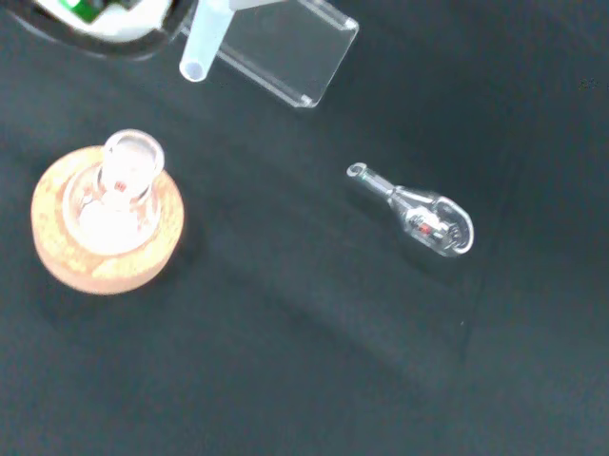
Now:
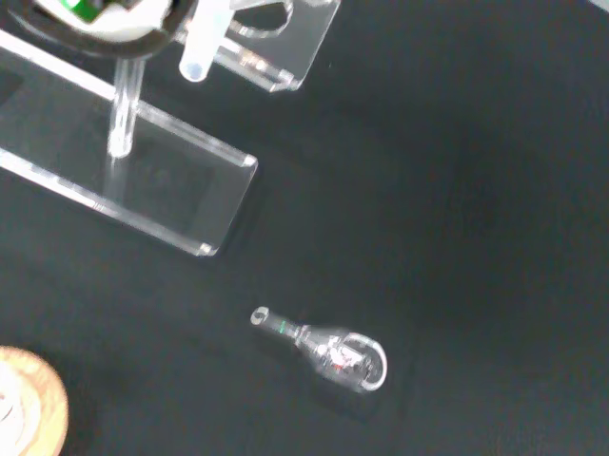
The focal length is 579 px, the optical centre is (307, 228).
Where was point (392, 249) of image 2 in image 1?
[482, 132]
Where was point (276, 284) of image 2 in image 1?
[370, 146]
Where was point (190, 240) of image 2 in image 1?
[291, 91]
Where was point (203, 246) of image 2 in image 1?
[303, 98]
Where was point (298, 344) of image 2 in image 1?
[390, 202]
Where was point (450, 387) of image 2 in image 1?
[529, 267]
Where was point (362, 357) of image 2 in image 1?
[449, 224]
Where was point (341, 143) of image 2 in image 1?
[438, 23]
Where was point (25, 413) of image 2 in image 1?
[148, 209]
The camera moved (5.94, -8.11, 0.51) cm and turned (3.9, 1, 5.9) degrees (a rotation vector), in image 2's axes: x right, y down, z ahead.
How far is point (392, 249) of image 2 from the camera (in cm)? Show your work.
Same point in image 1: (482, 132)
Lens distortion: small
Without the rotation = (482, 132) rotated by (-3.9, -1, -5.9) degrees = (461, 156)
Disparity in y = 156 − 249 = -93 px
Pixels from centre = 156 − 228 = -72 px
Depth = (focal length × move down − pixels from centre × move ahead) / disparity = (579 × (-8.11) − (-72) × 0.51) / (-93) = (-4695.69 − (-36.72)) / (-93) = -4658.97 / (-93) = 50.1 cm
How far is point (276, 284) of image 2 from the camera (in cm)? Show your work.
Same point in image 1: (370, 146)
Lens distortion: small
Without the rotation = (370, 146) rotated by (-3.9, -1, -5.9) degrees = (353, 180)
Disparity in y = 180 − 284 = -104 px
Pixels from centre = 180 − 228 = -48 px
Depth = (focal length × move down − pixels from centre × move ahead) / disparity = (579 × (-8.11) − (-48) × 0.51) / (-104) = (-4695.69 − (-24.48)) / (-104) = -4671.21 / (-104) = 44.9 cm
